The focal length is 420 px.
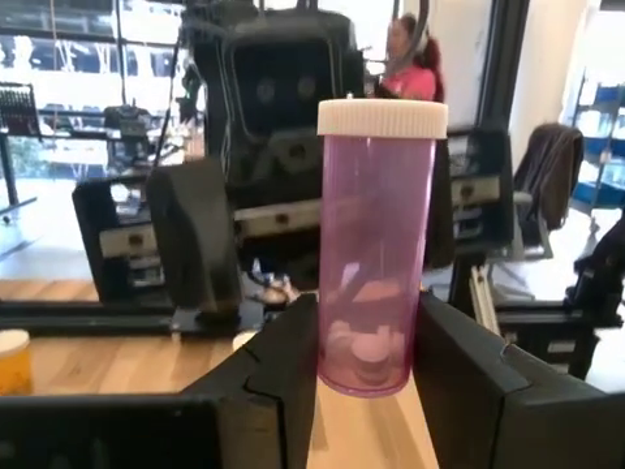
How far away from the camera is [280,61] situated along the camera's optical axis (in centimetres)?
18.3

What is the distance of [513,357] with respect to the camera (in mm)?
68

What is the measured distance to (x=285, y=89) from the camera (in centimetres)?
18.7

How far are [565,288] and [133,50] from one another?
12.496 ft

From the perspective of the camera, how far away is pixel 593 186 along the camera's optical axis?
144.38 inches

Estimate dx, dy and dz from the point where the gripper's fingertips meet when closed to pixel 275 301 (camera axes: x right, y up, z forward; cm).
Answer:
(-6.9, -8.3, 53.8)

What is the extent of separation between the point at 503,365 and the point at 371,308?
0.030 meters

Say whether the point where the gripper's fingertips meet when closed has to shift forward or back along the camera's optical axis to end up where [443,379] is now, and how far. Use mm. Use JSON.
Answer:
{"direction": "back", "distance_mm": 32}

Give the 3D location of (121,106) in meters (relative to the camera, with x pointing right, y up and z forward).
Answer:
(-1.638, 1.102, 3.654)

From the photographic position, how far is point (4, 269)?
105.36 inches

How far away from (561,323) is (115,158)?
3.880 m

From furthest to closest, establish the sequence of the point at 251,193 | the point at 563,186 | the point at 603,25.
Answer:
the point at 603,25 → the point at 563,186 → the point at 251,193

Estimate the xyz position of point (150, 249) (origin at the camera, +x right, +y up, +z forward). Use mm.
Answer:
(-68, -6, 178)

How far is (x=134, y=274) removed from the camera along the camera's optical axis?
0.585 ft

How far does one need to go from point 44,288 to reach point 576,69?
4.198m

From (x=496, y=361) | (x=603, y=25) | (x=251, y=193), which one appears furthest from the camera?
(x=603, y=25)

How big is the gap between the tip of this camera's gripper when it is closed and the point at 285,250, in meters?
0.086

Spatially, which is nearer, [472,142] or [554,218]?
[472,142]

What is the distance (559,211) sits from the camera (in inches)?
84.71

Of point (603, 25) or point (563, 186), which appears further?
point (603, 25)

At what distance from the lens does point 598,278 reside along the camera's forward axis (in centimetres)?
65.1

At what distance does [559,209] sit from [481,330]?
2.418 m

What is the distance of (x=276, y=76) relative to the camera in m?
0.185

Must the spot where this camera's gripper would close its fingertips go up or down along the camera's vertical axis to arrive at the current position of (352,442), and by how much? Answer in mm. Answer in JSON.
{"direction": "down", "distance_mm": 188}

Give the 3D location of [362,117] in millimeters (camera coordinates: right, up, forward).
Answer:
(9, 22, 79)

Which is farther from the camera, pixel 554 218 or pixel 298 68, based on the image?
pixel 554 218

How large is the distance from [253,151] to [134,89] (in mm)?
3962
